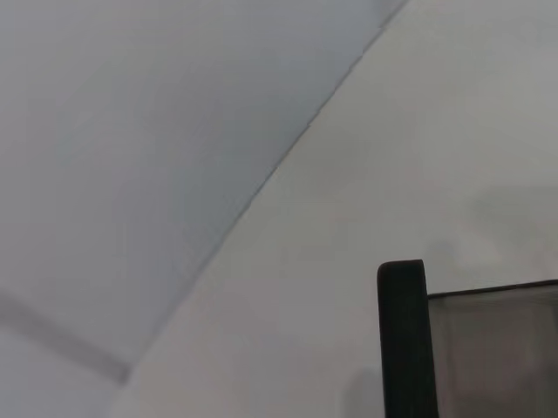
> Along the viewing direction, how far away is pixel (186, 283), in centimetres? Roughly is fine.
roughly 46 centimetres
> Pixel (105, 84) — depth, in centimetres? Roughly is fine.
roughly 35 centimetres
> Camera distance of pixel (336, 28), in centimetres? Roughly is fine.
roughly 47 centimetres
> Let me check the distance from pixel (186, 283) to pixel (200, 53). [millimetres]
roughly 191 millimetres
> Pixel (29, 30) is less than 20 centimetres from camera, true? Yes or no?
no
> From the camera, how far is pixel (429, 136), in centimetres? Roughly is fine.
roughly 44 centimetres
